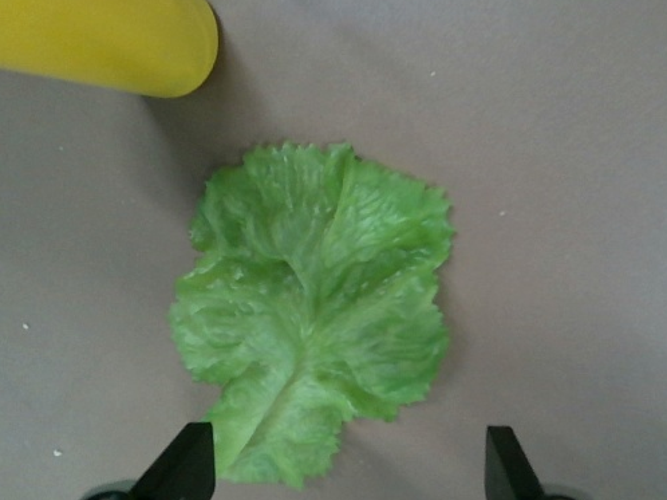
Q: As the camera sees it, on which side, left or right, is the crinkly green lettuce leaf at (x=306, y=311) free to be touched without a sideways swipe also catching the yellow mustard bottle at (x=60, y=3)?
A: Right.
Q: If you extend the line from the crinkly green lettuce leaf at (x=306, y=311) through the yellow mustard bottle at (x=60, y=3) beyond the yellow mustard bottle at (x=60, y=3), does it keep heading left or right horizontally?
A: Left.
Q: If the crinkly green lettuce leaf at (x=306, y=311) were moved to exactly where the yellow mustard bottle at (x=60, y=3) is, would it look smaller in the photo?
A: No.
